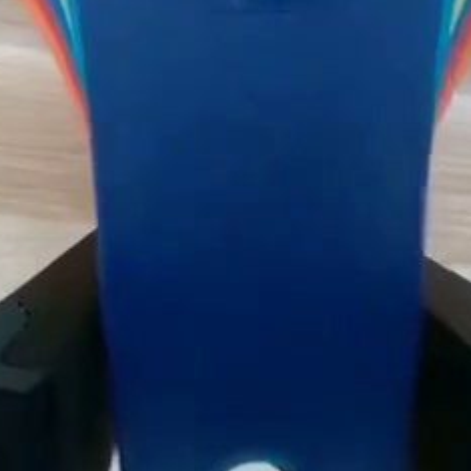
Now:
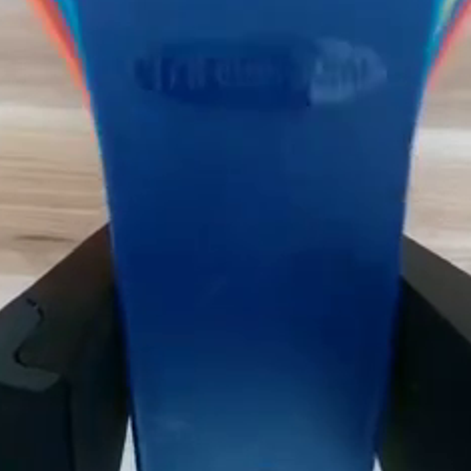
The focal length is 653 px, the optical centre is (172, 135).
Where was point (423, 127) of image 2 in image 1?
out of view
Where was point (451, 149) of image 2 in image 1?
out of view
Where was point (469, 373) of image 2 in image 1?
on the gripper
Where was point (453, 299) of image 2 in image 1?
on the gripper
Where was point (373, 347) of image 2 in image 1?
on the gripper
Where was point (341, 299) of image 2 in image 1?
on the gripper
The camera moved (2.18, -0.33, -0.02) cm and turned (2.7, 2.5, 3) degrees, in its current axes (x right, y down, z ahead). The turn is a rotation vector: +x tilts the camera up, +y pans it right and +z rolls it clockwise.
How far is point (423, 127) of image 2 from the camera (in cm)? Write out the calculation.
Match in image 1: out of view, so can't triangulate
Estimated depth ≈ 16.4 cm
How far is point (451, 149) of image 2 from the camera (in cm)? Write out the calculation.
Match in image 1: out of view, so can't triangulate
Estimated depth ≈ 16.5 cm
